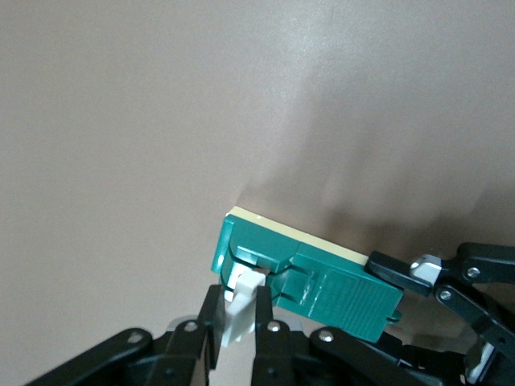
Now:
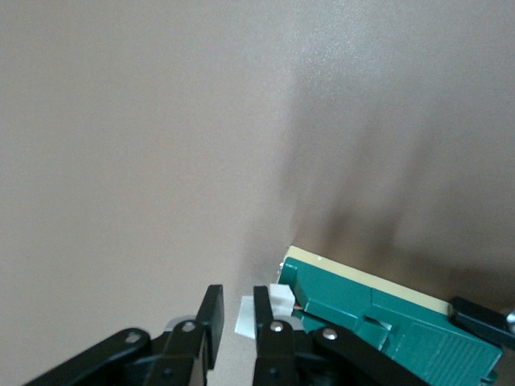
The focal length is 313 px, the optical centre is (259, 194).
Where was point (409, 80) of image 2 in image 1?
[332, 57]
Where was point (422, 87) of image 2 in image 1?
[343, 63]
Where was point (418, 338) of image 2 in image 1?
[336, 282]
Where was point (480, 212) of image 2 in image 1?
[393, 175]
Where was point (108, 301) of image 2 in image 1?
[74, 262]
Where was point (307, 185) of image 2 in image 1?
[248, 151]
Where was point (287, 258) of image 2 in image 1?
[228, 215]
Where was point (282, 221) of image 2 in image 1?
[228, 184]
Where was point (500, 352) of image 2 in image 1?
[401, 293]
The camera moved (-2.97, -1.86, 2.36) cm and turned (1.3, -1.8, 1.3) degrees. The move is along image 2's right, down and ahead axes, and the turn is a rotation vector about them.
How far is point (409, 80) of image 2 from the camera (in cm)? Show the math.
Same point in image 1: (332, 57)
Lens distortion: small
With the camera's turn undone = (332, 57) rotated by (-1.3, 1.8, -1.3) degrees = (339, 63)
Parallax in x = 339 - 409 = -70 px
Pixels from centre = 339 - 259 = 80 px
Depth = (focal length × move right - pixels from centre × move ahead) / parallax = (313 × (-2.97) - 80 × 2.36) / (-70) = (-929.61 - 188.8) / (-70) = -1118.41 / (-70) = 16.0 cm
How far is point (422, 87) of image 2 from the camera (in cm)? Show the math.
Same point in image 1: (343, 63)
Lens distortion: small
With the camera's turn undone = (343, 63) rotated by (-1.3, 1.8, -1.3) degrees = (350, 68)
Parallax in x = 350 - 422 = -72 px
Pixels from centre = 350 - 259 = 91 px
Depth = (focal length × move right - pixels from centre × move ahead) / parallax = (313 × (-2.97) - 91 × 2.36) / (-72) = (-929.61 - 214.76) / (-72) = -1144.37 / (-72) = 15.9 cm
